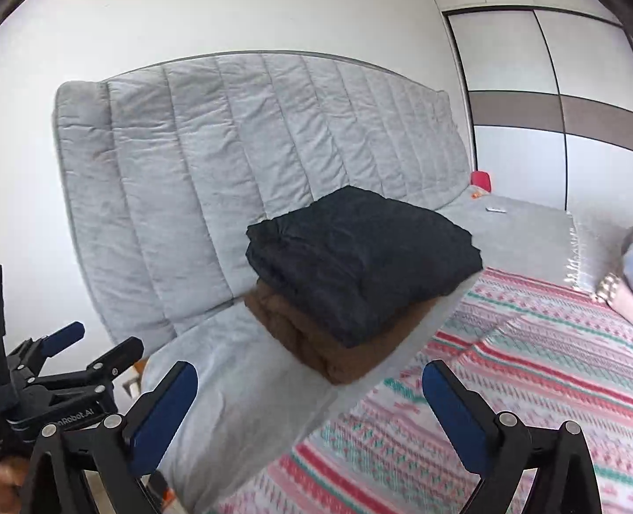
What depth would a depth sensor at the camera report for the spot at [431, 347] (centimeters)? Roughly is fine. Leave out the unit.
40
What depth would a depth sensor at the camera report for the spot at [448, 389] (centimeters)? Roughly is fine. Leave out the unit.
8
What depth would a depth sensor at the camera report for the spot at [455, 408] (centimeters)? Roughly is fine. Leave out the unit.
7
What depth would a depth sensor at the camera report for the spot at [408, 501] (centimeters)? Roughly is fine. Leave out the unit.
18
